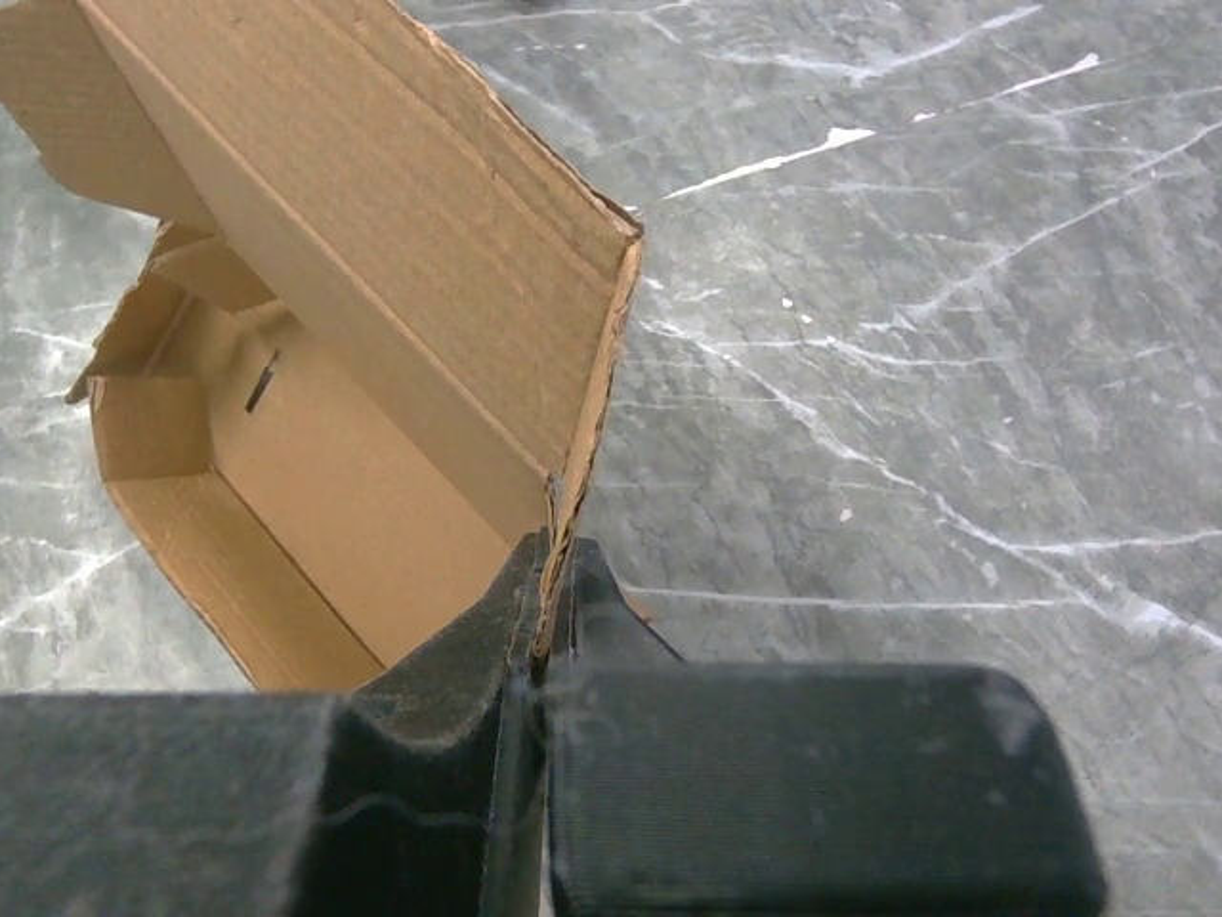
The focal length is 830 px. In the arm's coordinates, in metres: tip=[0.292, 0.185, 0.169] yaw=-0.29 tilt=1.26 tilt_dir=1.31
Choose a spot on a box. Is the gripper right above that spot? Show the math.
Box: pixel (329, 501)
Going straight down, the gripper lands at: (563, 558)
Offset right in the image ≈ -0.100 m
Offset up in the image ≈ 0.057 m
Image right, in the arm's axes = (cos(yaw), sin(yaw)) = (cos(-0.29), sin(-0.29)) = (0.958, -0.286)
Image up, in the arm's axes = (-sin(yaw), cos(yaw)) = (0.286, 0.958)
Move = offset right * image right + offset up * image up = -0.100 * (0.958, -0.286) + 0.057 * (0.286, 0.958) = (-0.079, 0.083) m
Goal = tip + move = (0.292, 0.185) + (-0.079, 0.083) = (0.213, 0.268) m
Length of the move = sqrt((-0.079)^2 + 0.083^2) = 0.115 m
Lined up (within 0.02 m)? 0.115 >= 0.02, so no
